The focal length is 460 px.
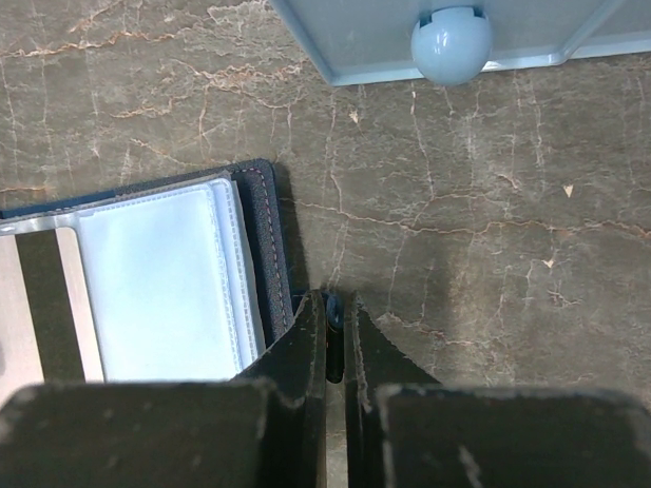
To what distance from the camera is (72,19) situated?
0.163 metres

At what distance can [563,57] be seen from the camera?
0.437ft

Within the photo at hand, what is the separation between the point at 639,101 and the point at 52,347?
210 mm

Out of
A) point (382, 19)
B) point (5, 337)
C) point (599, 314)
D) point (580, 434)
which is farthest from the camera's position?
point (5, 337)

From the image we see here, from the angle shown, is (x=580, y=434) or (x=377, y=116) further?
(x=377, y=116)

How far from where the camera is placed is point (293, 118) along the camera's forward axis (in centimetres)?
15.3

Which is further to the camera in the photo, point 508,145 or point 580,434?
point 508,145

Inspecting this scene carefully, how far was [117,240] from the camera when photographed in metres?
0.156

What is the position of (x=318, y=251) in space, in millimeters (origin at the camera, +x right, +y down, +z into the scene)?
(-2, 3, 154)

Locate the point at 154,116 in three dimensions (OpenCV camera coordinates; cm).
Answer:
(-5.9, -4.4, 16.0)

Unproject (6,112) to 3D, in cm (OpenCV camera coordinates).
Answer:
(-11.5, -4.8, 16.9)

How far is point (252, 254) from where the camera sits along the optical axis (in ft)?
0.503

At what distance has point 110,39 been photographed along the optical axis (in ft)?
0.530

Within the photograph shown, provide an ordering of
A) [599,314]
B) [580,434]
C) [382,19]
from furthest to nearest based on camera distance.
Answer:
[599,314], [382,19], [580,434]

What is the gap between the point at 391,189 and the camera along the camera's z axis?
0.149 m

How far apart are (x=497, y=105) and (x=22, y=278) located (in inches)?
6.69

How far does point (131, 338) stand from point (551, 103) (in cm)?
15.8

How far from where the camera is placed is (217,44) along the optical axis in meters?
0.156

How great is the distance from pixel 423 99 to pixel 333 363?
9.5 centimetres

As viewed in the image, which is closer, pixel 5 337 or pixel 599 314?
pixel 599 314

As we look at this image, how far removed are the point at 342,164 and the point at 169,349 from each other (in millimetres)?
85

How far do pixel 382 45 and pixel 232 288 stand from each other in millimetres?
87

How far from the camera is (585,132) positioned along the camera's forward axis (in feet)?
0.458
